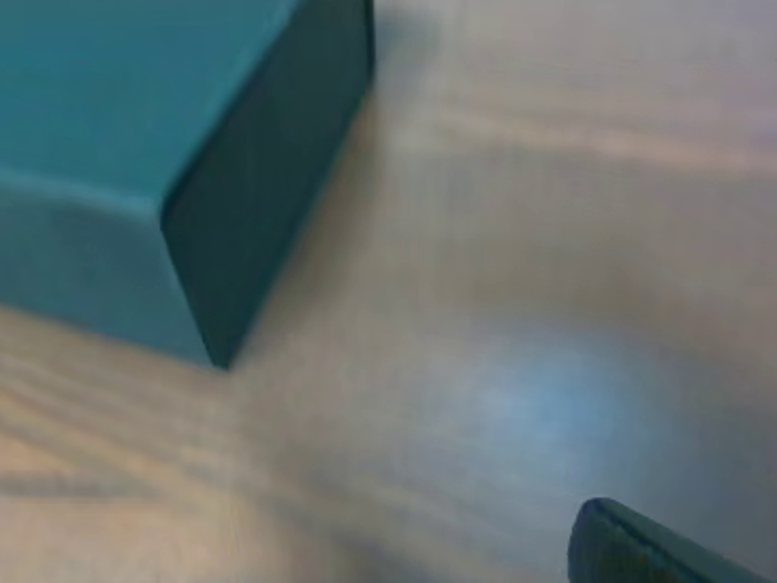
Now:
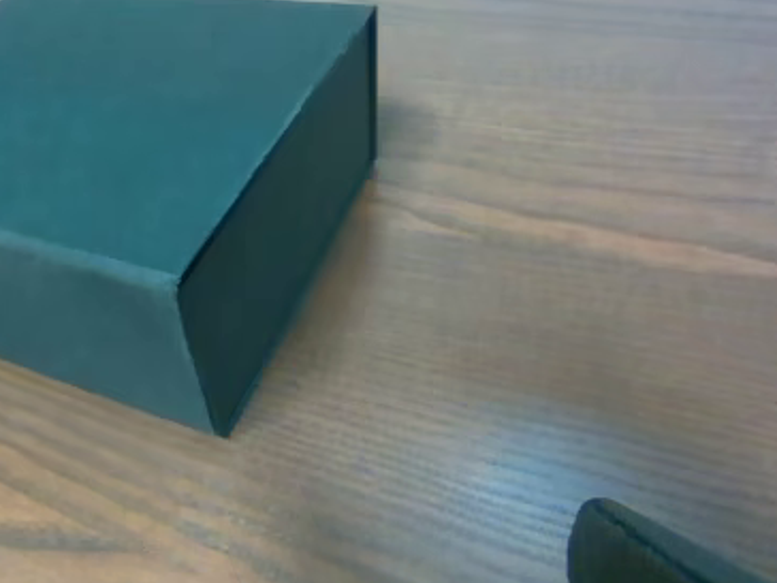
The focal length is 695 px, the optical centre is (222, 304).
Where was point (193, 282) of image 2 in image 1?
[179, 211]
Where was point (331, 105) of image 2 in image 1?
[323, 11]
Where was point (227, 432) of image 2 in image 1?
[227, 365]
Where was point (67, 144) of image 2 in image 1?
[37, 68]
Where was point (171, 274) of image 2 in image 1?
[154, 202]
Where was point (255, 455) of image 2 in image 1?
[256, 388]
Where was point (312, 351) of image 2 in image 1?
[313, 279]
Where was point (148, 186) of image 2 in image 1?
[125, 108]
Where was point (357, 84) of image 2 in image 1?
out of view
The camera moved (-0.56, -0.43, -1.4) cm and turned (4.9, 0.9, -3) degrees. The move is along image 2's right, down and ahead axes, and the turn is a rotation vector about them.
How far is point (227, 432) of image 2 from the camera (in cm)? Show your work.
Match in image 1: (227, 365)
Lens distortion: small
With the camera's turn undone = (227, 365) rotated by (-4.9, -0.9, 3) degrees = (211, 425)
Parallax in x = 211 - 227 = -16 px
Pixels from centre = 211 - 222 = -11 px
Depth = (focal length * move right - pixels from centre * move ahead) / parallax = (695 * (-0.56) - (-11) * (-1.4)) / (-16) = (-389.2 - 15.4) / (-16) = -404.6 / (-16) = 25.3 cm
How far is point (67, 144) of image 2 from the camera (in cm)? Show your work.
Match in image 1: (37, 68)
Lens distortion: small
With the camera's turn undone = (37, 68) rotated by (-4.9, -0.9, 3) degrees = (41, 122)
Parallax in x = 41 - 67 = -26 px
Pixels from centre = 41 - 222 = -181 px
Depth = (focal length * move right - pixels from centre * move ahead) / parallax = (695 * (-0.56) - (-181) * (-1.4)) / (-26) = (-389.2 - 253.4) / (-26) = -642.6 / (-26) = 24.7 cm
